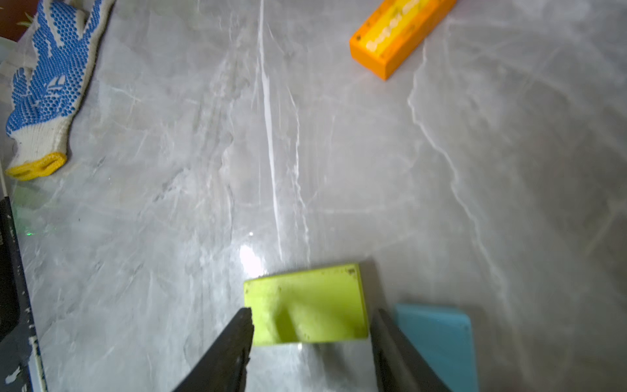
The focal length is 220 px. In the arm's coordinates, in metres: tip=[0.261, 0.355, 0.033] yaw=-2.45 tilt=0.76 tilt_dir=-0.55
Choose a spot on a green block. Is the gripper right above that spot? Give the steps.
Green block: at (305, 306)
Going straight down, the gripper lands at: (318, 315)
Offset right in the picture ≈ -0.007 m
Offset up in the picture ≈ 0.004 m
Picture right, in the arm's axes = (cos(yaw), sin(yaw)) = (cos(-2.45), sin(-2.45)) = (-0.770, -0.638)
Picture up, in the arm's axes = (-sin(yaw), cos(yaw)) = (0.638, -0.770)
Move = offset right · picture right + offset up · picture up = -0.007 · (-0.770, -0.638) + 0.004 · (0.638, -0.770) = (0.008, 0.001) m
New position = tip + move = (0.261, 0.355) + (0.008, 0.001) = (0.269, 0.356) m
Distance to move = √(0.008² + 0.001²) = 0.008 m
Lined up (within 0.02 m)? 0.008 < 0.02, so yes
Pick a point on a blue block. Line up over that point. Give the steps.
Blue block: at (437, 336)
Going straight down, the gripper lands at: (318, 315)
Offset right in the picture ≈ 0.050 m
Offset up in the picture ≈ -0.004 m
Picture right, in the arm's axes = (cos(yaw), sin(yaw)) = (cos(-2.45), sin(-2.45)) = (-0.770, -0.638)
Picture up, in the arm's axes = (-sin(yaw), cos(yaw)) = (0.638, -0.770)
Move = offset right · picture right + offset up · picture up = 0.050 · (-0.770, -0.638) + (-0.004) · (0.638, -0.770) = (-0.041, -0.029) m
New position = tip + move = (0.261, 0.355) + (-0.041, -0.029) = (0.220, 0.326) m
Distance to move = √((-0.041)² + (-0.029)²) = 0.050 m
Lined up already (within 0.02 m)? 0.050 ≥ 0.02, so no
